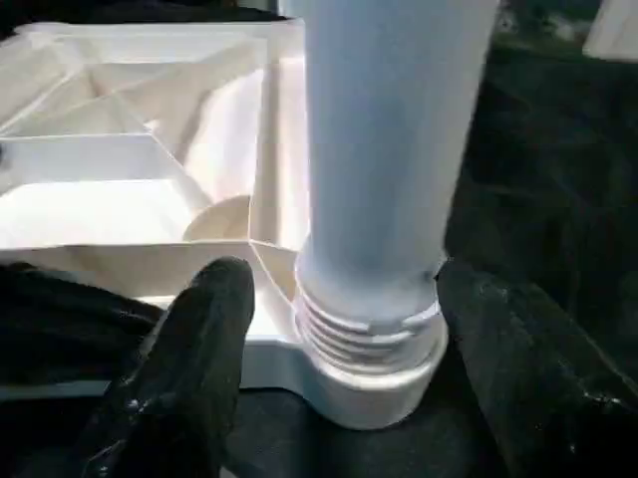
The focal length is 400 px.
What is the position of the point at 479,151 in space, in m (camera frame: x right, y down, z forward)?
(0.110, -0.060, 0.269)

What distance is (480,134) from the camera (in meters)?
0.290

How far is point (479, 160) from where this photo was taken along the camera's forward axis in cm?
26.0

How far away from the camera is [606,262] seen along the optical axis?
184 mm

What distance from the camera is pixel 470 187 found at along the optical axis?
9.21 inches

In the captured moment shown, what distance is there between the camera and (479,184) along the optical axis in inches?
9.32

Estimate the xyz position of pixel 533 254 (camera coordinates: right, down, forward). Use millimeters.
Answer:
(103, 7, 189)

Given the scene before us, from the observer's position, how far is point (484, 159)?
10.24 inches

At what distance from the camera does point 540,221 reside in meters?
0.208

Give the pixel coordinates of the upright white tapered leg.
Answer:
(383, 150)

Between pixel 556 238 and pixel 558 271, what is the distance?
0.025 meters

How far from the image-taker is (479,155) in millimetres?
265
